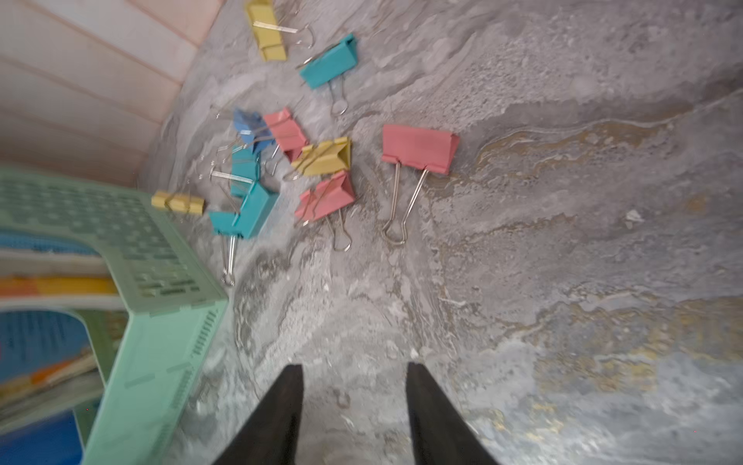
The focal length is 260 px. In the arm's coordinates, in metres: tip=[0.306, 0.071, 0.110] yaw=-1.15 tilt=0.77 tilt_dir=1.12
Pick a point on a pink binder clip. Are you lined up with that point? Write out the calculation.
Pink binder clip: at (416, 147)
Where the gripper would land if lowered straight down: (436, 321)
Error right in the picture: about -0.007 m
Error up in the picture: about 0.114 m
Picture right, in the arm's axes = (cos(yaw), sin(yaw)) = (cos(-1.15), sin(-1.15)) = (0.408, -0.913)
Picture up, in the arm's axes = (-sin(yaw), cos(yaw)) = (0.913, 0.408)
Move = error right * picture right + error up * picture up = -0.007 * (0.408, -0.913) + 0.114 * (0.913, 0.408) = (0.101, 0.053) m
New position = tip + move = (0.306, 0.071) + (0.101, 0.053) = (0.407, 0.124) m
Length of the move = sqrt(0.101^2 + 0.053^2) = 0.114 m
Lined up (within 0.02 m)? 0.114 >= 0.02, so no
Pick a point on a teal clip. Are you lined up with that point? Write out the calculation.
Teal clip: at (336, 59)
Where the gripper would land if lowered straight down: (436, 321)
Error right in the picture: about -0.074 m
Error up in the picture: about 0.200 m
Picture right, in the arm's axes = (cos(yaw), sin(yaw)) = (cos(-1.15), sin(-1.15)) = (0.408, -0.913)
Picture up, in the arm's axes = (-sin(yaw), cos(yaw)) = (0.913, 0.408)
Move = error right * picture right + error up * picture up = -0.074 * (0.408, -0.913) + 0.200 * (0.913, 0.408) = (0.152, 0.149) m
New position = tip + move = (0.306, 0.071) + (0.152, 0.149) = (0.458, 0.220) m
Length of the move = sqrt(0.152^2 + 0.149^2) = 0.213 m
Lined up (within 0.02 m)? 0.213 >= 0.02, so no
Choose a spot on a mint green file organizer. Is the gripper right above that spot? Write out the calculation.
Mint green file organizer: at (174, 297)
Where the gripper would land if lowered straight down: (436, 321)
Error right in the picture: about -0.243 m
Error up in the picture: about 0.003 m
Picture right, in the arm's axes = (cos(yaw), sin(yaw)) = (cos(-1.15), sin(-1.15)) = (0.408, -0.913)
Picture up, in the arm's axes = (-sin(yaw), cos(yaw)) = (0.913, 0.408)
Move = error right * picture right + error up * picture up = -0.243 * (0.408, -0.913) + 0.003 * (0.913, 0.408) = (-0.096, 0.223) m
New position = tip + move = (0.306, 0.071) + (-0.096, 0.223) = (0.210, 0.294) m
Length of the move = sqrt((-0.096)^2 + 0.223^2) = 0.243 m
Lined up (within 0.02 m)? 0.243 >= 0.02, so no
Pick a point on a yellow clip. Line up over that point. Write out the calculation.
Yellow clip: at (323, 159)
Where the gripper would land if lowered straight down: (436, 321)
Error right in the picture: about -0.087 m
Error up in the picture: about 0.119 m
Picture right, in the arm's axes = (cos(yaw), sin(yaw)) = (cos(-1.15), sin(-1.15)) = (0.408, -0.913)
Picture up, in the arm's axes = (-sin(yaw), cos(yaw)) = (0.913, 0.408)
Move = error right * picture right + error up * picture up = -0.087 * (0.408, -0.913) + 0.119 * (0.913, 0.408) = (0.073, 0.128) m
New position = tip + move = (0.306, 0.071) + (0.073, 0.128) = (0.379, 0.199) m
Length of the move = sqrt(0.073^2 + 0.128^2) = 0.147 m
Lined up before moving (within 0.02 m)? 0.147 >= 0.02, so no
